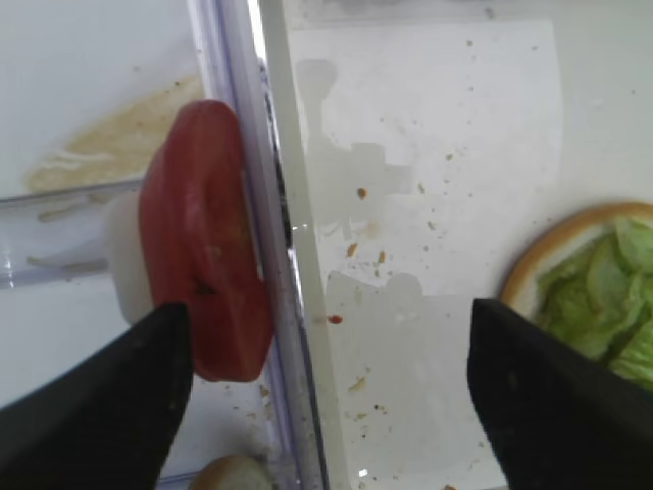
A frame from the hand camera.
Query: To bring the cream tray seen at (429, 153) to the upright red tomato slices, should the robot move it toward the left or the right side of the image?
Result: Left
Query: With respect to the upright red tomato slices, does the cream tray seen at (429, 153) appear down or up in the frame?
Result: Up
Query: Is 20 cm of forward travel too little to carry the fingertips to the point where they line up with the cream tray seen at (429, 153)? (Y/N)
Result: N
